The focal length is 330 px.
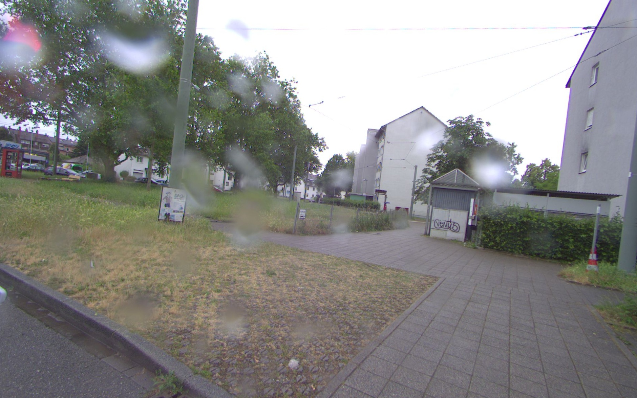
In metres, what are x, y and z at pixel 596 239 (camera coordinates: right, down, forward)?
(9.03, 1.25, 10.79)

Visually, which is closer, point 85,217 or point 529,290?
point 529,290

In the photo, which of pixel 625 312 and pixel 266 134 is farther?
pixel 266 134

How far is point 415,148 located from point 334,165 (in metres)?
24.3

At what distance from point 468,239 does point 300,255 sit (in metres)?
10.4

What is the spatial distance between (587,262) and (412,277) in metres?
5.62

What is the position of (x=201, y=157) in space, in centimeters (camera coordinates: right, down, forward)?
(-1420, -484, 4065)

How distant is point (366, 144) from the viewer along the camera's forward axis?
64931 mm

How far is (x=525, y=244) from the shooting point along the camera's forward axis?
1178cm

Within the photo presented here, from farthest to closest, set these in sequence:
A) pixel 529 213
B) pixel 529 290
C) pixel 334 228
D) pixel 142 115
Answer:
pixel 142 115
pixel 334 228
pixel 529 213
pixel 529 290

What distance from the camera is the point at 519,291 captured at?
6.53 m

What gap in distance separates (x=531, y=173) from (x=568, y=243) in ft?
226

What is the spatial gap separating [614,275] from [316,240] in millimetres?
7801

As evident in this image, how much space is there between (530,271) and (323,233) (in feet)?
22.8

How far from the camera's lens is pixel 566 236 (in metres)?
11.2

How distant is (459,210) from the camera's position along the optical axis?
1540cm

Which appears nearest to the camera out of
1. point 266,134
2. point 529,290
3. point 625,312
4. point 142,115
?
point 625,312

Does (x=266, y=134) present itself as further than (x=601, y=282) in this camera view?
Yes

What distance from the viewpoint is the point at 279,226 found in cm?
1223

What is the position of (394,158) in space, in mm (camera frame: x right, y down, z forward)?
(12384, -6409, 54774)

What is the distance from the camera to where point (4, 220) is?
664cm

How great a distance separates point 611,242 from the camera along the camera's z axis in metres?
10.6

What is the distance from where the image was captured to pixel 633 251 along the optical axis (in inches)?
313
